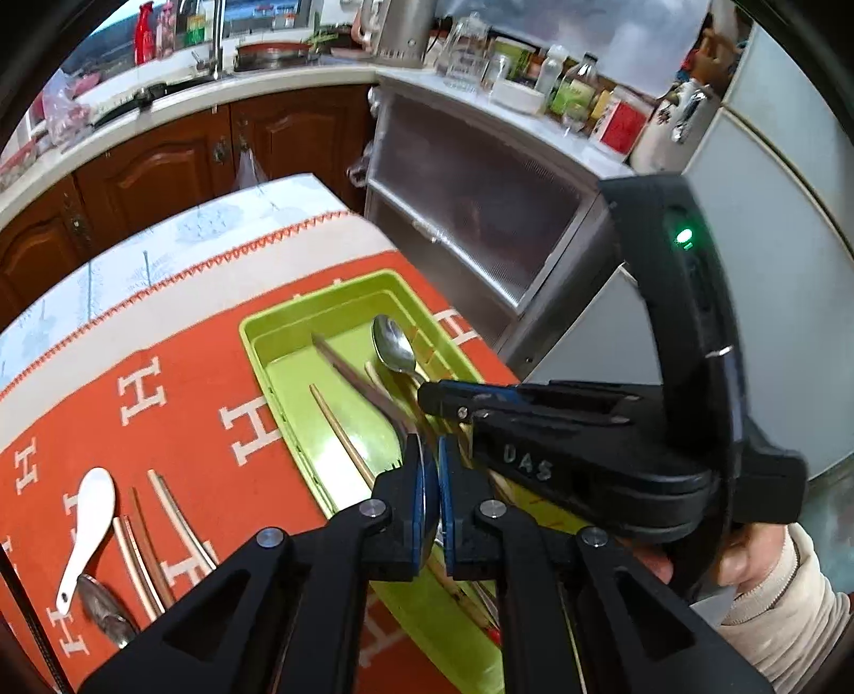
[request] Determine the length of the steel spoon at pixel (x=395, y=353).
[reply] 42 mm
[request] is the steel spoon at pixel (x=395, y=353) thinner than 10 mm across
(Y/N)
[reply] N
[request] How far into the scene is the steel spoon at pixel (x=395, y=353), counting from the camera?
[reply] 203 mm
